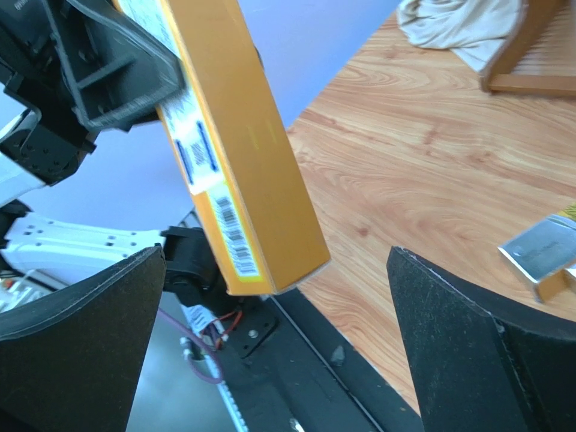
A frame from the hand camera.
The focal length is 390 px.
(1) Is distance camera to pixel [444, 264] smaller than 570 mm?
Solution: yes
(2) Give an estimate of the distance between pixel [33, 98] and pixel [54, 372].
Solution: That's roughly 29.5 cm.
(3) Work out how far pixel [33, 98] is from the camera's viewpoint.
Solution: Its depth is about 29.7 cm.
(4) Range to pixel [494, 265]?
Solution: Approximately 39.6 cm.
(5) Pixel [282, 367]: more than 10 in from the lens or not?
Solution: yes
